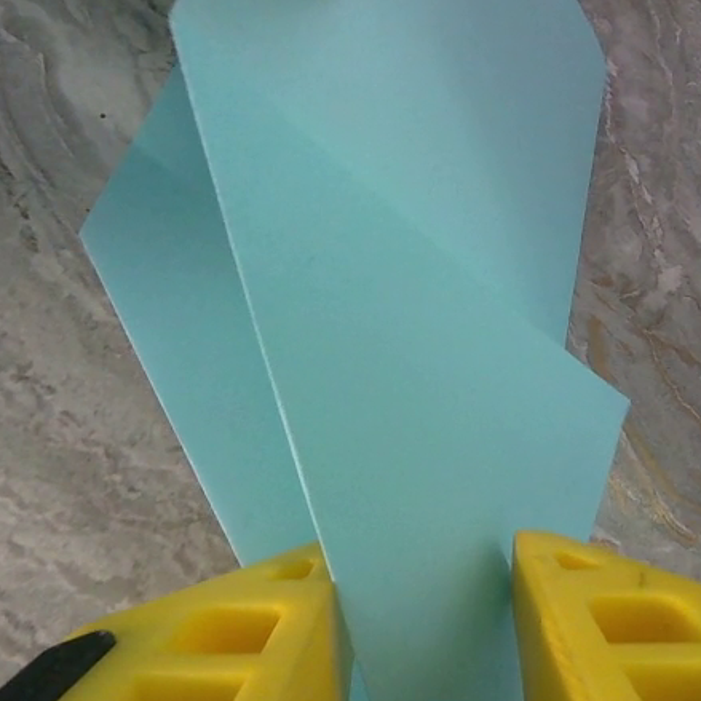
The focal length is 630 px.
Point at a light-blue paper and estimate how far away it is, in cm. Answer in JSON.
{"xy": [334, 229], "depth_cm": 8.5}
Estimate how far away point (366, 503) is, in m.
0.082
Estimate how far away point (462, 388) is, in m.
0.096
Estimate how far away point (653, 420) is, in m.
0.140
